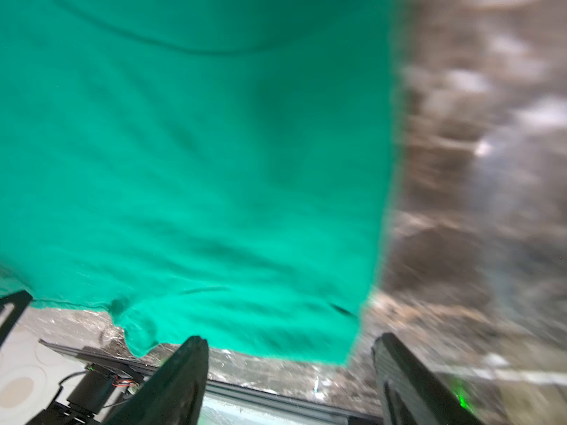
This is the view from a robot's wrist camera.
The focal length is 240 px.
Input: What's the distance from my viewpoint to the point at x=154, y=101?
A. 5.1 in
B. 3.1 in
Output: B.
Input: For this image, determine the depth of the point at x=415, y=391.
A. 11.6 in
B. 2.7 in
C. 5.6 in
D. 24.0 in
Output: B.
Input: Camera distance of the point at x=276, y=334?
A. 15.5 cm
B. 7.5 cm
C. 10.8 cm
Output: A.
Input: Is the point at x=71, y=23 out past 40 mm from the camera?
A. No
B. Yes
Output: B.
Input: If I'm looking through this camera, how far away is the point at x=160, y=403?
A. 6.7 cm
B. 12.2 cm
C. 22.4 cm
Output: A.
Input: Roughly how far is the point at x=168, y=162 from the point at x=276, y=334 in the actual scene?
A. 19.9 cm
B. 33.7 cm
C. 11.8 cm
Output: C.
